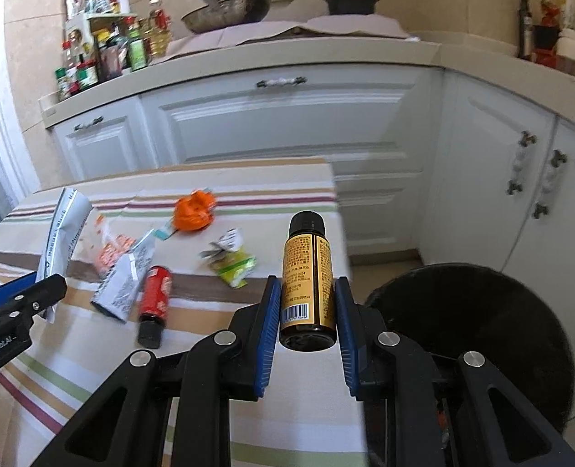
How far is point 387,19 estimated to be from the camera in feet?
1.989

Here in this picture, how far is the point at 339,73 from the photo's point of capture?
1.909ft

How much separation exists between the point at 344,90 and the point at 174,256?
22.16 inches

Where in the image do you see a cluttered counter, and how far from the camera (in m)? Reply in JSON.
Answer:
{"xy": [262, 46], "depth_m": 0.535}

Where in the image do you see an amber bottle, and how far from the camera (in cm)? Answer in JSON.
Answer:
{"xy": [308, 273], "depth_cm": 11.9}

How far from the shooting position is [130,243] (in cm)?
27.9

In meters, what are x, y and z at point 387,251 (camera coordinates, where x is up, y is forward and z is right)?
(-0.068, 0.954, 0.354)

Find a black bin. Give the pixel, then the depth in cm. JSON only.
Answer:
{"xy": [481, 314], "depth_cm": 29.6}

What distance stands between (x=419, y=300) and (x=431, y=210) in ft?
1.847

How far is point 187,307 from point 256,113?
1.865 feet

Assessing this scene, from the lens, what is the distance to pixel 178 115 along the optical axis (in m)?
0.663

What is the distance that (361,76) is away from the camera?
1.912 ft

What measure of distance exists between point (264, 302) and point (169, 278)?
0.510ft

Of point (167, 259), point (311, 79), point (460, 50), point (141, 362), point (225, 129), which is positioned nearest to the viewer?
point (141, 362)

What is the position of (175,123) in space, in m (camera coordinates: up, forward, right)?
(0.291, 0.677, -0.309)

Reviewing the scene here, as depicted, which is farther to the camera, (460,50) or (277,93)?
(277,93)

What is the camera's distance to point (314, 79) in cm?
59.5

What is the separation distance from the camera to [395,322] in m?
0.318

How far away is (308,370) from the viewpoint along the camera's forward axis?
166 millimetres

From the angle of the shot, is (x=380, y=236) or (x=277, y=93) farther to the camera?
(x=380, y=236)
